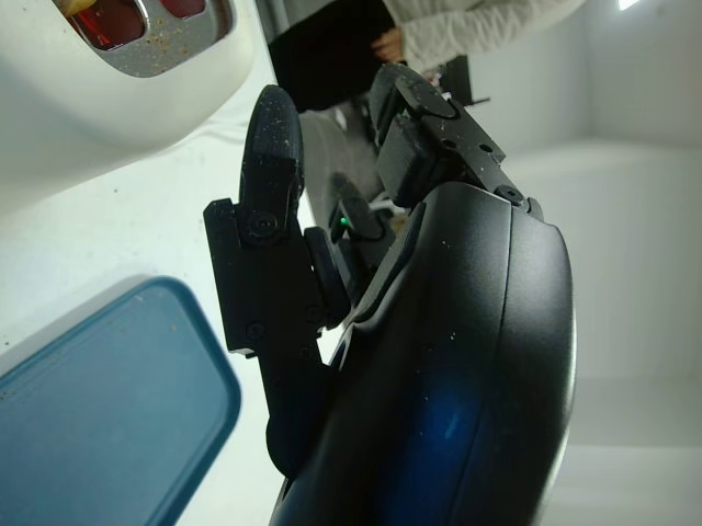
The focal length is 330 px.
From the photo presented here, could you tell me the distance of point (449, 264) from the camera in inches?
2.58

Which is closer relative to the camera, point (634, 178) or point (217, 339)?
point (217, 339)

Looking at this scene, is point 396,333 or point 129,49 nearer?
point 396,333

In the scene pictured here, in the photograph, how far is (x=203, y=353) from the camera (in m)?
0.30

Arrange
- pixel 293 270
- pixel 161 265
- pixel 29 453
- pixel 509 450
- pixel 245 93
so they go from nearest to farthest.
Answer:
pixel 509 450, pixel 293 270, pixel 29 453, pixel 161 265, pixel 245 93

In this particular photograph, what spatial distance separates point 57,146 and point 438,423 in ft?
0.36

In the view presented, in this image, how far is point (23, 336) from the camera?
18.4cm

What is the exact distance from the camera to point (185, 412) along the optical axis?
0.906ft

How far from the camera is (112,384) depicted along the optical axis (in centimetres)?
22.4

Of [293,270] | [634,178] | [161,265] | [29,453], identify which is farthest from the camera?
[634,178]

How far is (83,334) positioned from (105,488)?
10.1 cm

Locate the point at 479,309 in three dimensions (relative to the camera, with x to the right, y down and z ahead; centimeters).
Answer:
(2.7, 1.0, 6.3)

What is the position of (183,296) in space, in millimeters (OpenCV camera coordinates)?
(-135, 34, 286)

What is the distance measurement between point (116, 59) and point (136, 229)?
202 mm

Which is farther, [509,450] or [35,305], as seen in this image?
[35,305]

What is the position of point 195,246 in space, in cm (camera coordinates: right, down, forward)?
(-13.7, -1.1, 31.4)

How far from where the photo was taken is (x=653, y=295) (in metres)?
2.46

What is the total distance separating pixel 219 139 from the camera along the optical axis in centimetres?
36.3

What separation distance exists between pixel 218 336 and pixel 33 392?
152 millimetres

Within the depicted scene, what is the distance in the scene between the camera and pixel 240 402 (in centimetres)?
32.5

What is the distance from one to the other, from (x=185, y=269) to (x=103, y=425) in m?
0.13

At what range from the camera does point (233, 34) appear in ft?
0.42

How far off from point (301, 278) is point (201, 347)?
0.26 meters
